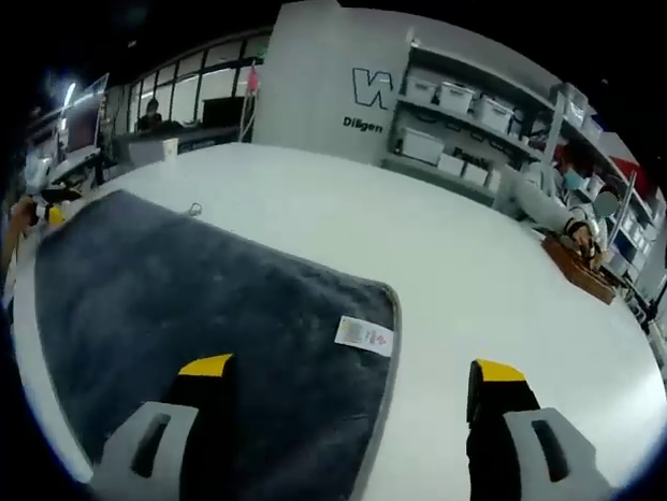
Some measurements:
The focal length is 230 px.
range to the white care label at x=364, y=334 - 0.192 meters
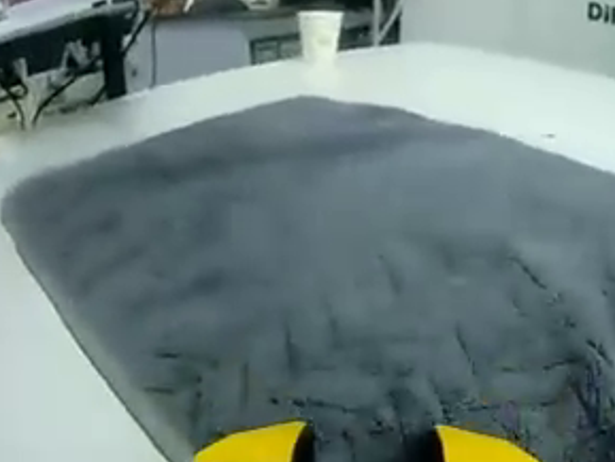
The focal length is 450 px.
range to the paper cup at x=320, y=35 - 0.662 meters
